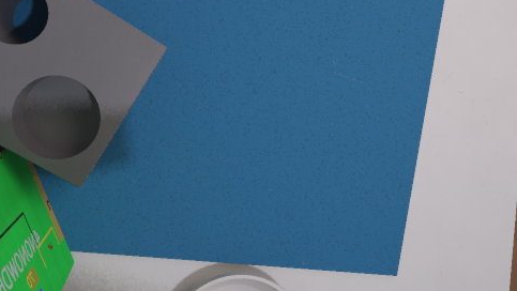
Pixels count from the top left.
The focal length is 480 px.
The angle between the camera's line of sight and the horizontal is 75°.
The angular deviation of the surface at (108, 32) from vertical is 90°.
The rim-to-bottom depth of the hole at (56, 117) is 0.023 metres.
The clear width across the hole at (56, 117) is 0.048 metres.
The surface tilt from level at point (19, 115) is 88°.
